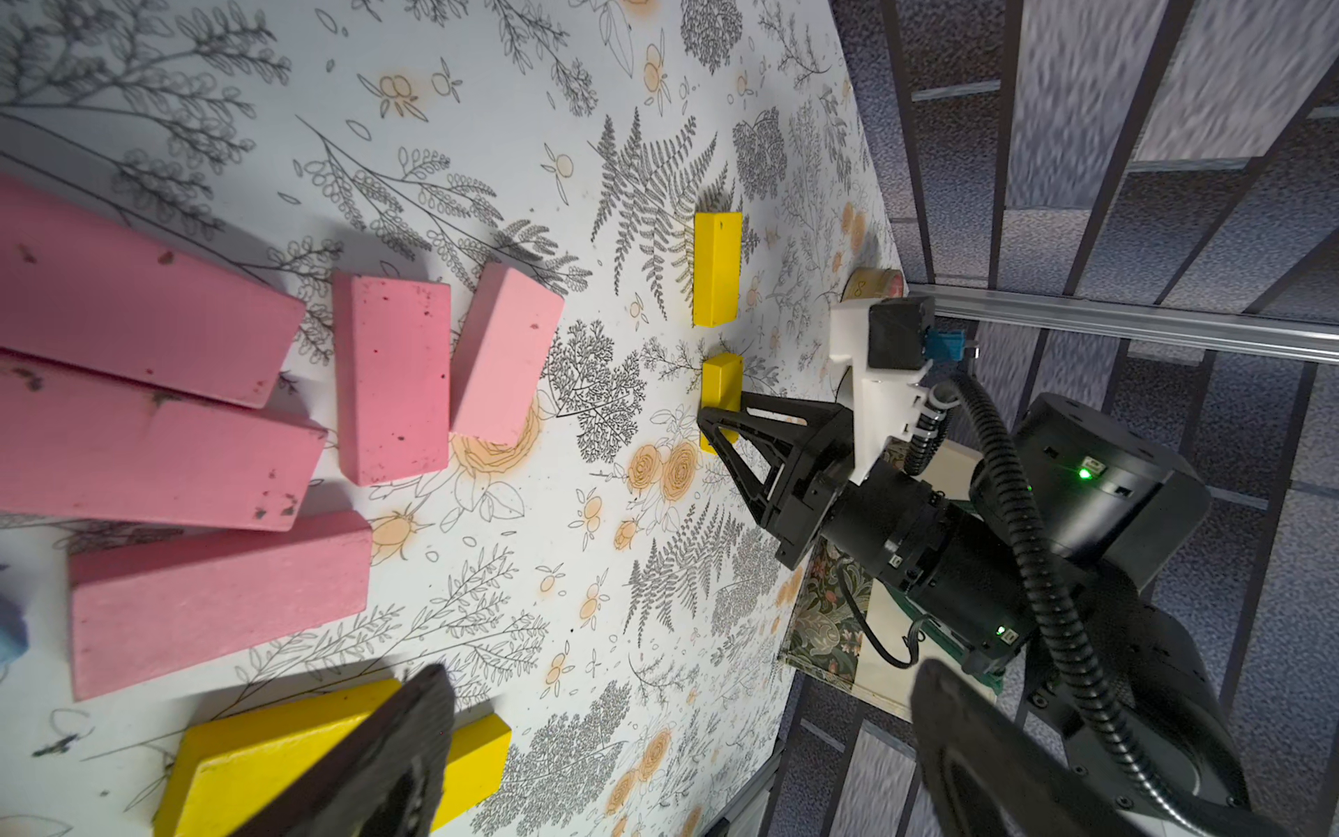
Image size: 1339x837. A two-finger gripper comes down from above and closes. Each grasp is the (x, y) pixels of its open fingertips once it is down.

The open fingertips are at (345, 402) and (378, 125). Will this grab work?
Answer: No

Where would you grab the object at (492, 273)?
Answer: [[409, 492], [497, 245]]

